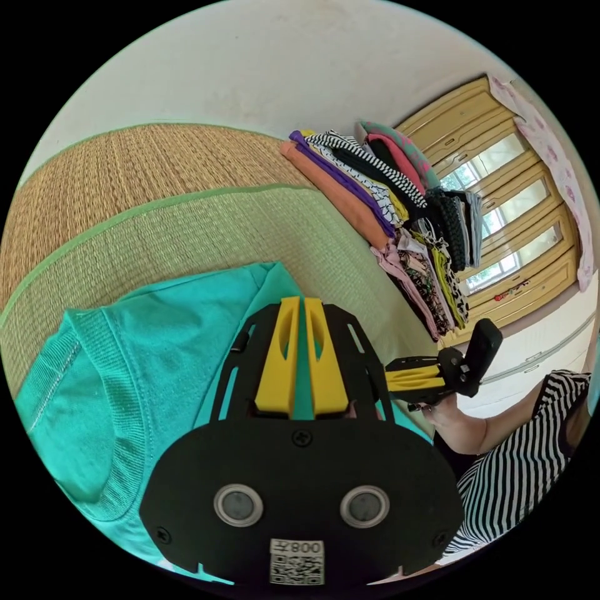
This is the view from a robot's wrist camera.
Report the depth value at the spot at pixel (385, 195). Give it in inches. No need to be exact. Depth: 19 inches.
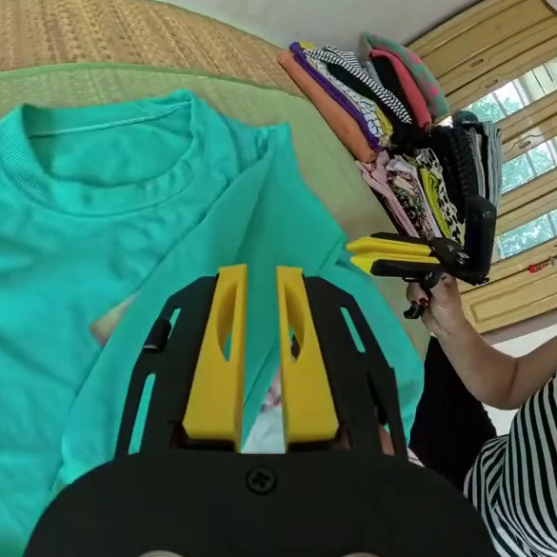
Report the depth value at the spot at pixel (168, 97). Give it in inches. No need to be exact. Depth: 12 inches.
